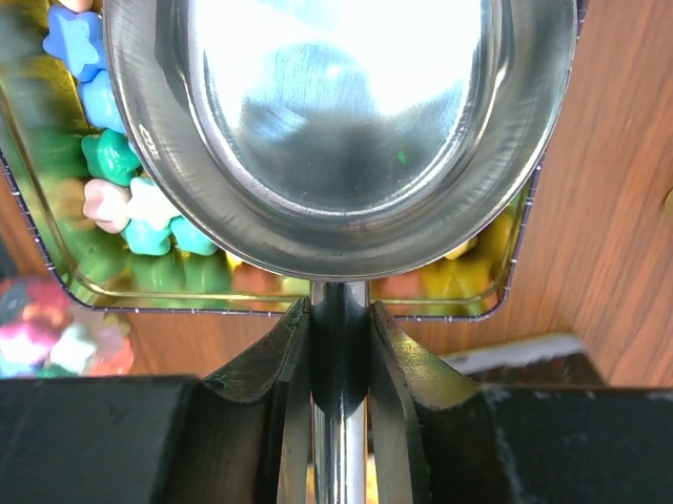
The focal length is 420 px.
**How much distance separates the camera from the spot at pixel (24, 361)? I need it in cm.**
19.6

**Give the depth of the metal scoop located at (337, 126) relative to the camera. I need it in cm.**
11.5

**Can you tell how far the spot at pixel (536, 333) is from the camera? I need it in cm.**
23.5

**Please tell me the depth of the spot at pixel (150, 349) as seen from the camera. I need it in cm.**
24.9

